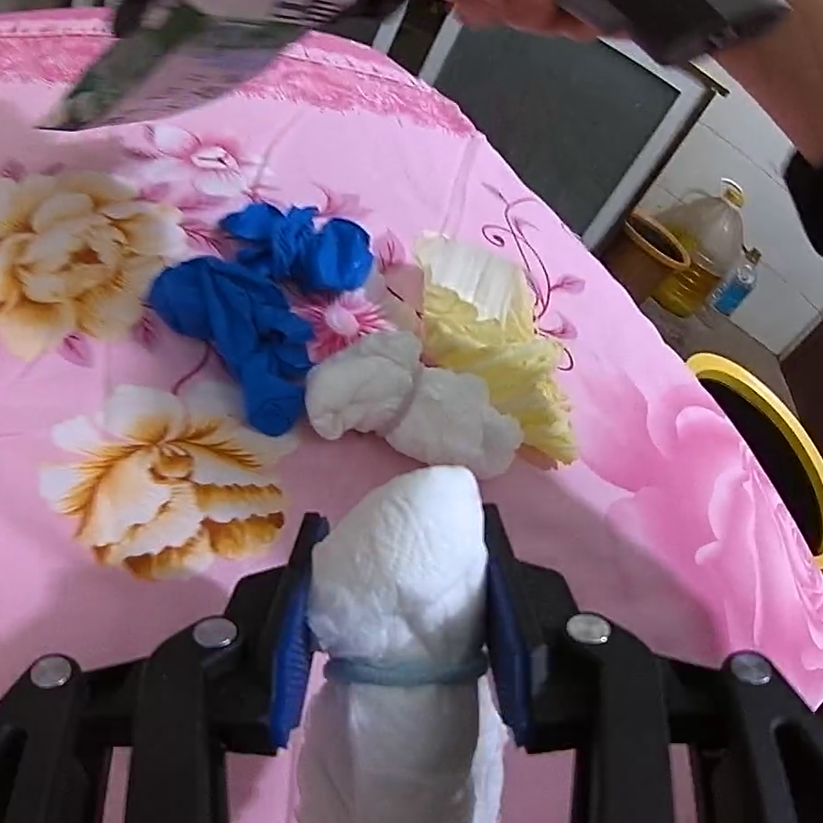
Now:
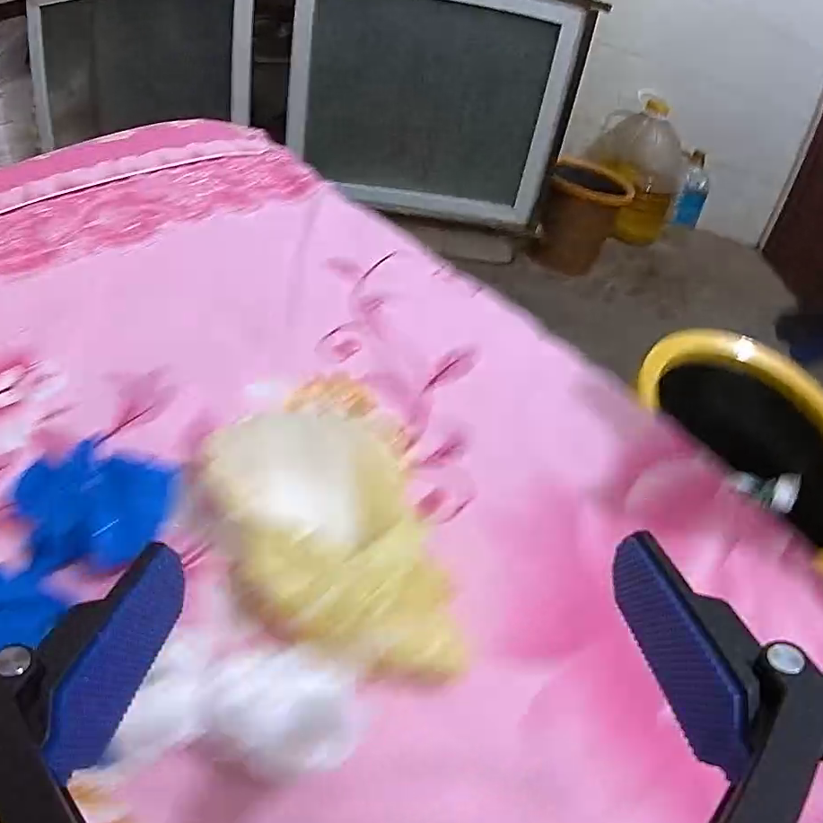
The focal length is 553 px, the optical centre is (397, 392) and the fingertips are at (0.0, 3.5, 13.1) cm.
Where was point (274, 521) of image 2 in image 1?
[463, 300]
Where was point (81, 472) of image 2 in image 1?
[306, 223]
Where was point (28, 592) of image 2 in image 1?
[258, 280]
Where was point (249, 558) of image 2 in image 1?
[439, 319]
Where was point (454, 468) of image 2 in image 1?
[566, 344]
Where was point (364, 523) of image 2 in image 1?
[521, 332]
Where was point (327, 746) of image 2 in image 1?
[486, 458]
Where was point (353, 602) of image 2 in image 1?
[518, 365]
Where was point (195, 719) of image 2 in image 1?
[400, 396]
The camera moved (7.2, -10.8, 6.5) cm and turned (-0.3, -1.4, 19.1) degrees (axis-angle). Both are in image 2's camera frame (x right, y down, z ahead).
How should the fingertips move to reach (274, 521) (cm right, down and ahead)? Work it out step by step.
Match in image 1: (463, 300)
Lens distortion: small
Corrected for the turn = (463, 300) rotated by (0.3, 1.4, -19.1) degrees = (442, 278)
Parallax in y = 278 - 521 = -243 px
Pixels from centre = 278 - 392 = -114 px
Depth = (focal length * move down - pixels from centre * move ahead) / parallax = (553 * (-10.8) - (-114) * 6.5) / (-243) = (-5972.4 - (-741)) / (-243) = -5231.4 / (-243) = 21.5 cm
Right of the camera: about -5.0 cm
Down from the camera: about 5.2 cm
From the fingertips = (right, down, depth) - fingertips = (-5.0, 5.2, 21.5) - (0.0, 3.5, 13.1) = (-5.0, 1.7, 8.4) cm
Is that point where the fingertips would close? no
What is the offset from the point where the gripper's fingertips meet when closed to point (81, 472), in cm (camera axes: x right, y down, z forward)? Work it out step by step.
Match in image 1: (306, 223)
Lens distortion: too large to triangulate
Estimated depth: about 21.7 cm
Right of the camera: about -14.2 cm
Down from the camera: about 3.6 cm
From the fingertips = (right, down, depth) - fingertips = (-14.2, 3.6, 21.7) - (0.0, 3.5, 13.1) = (-14.2, 0.1, 8.6) cm
Is that point where the fingertips would close? no
